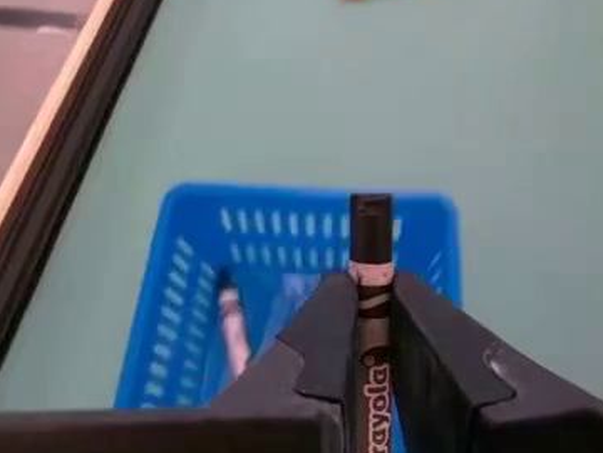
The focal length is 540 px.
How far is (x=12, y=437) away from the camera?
0.037 m

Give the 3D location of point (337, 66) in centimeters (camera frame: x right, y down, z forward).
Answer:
(2.1, -9.5, 31.6)

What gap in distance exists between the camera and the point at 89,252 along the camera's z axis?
277 millimetres

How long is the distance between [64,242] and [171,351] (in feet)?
0.336

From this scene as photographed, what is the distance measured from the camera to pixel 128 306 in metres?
0.264

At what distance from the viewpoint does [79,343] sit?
10.14 inches

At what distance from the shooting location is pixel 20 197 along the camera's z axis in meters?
0.275

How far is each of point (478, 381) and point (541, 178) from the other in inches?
9.46

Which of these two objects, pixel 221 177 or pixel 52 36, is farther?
pixel 52 36

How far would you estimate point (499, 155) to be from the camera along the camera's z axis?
283 mm

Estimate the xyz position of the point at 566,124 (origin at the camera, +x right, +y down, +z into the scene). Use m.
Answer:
(0.145, -0.055, 0.287)

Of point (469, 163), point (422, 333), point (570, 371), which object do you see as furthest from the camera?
point (469, 163)

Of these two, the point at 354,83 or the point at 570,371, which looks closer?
the point at 570,371

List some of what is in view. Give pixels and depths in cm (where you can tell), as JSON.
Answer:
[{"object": "blue basket", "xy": [171, 309], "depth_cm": 21.6}, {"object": "grey crayon", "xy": [367, 338]}]

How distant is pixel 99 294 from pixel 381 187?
149mm

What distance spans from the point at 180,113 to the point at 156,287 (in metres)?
0.137

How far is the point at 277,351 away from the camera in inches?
2.89

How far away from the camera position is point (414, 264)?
0.755ft
